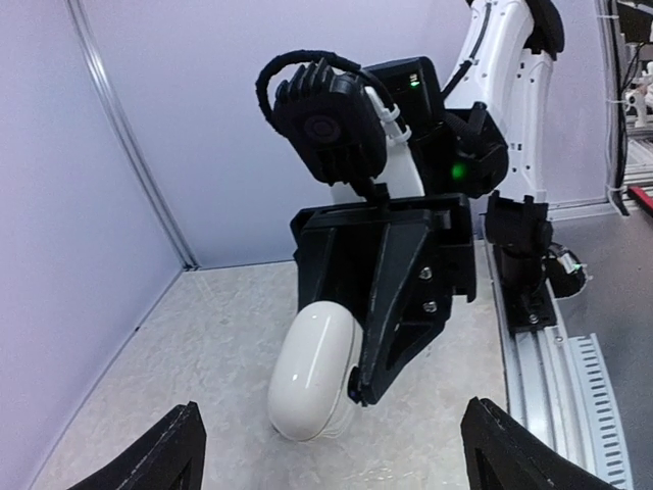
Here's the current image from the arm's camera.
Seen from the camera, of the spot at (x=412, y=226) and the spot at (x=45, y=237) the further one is the spot at (x=45, y=237).
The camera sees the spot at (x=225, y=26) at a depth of 0.579 meters.
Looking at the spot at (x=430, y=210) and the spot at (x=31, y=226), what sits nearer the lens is the spot at (x=430, y=210).
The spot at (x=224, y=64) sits 0.624 meters from the camera.
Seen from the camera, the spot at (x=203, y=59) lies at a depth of 0.624 meters.
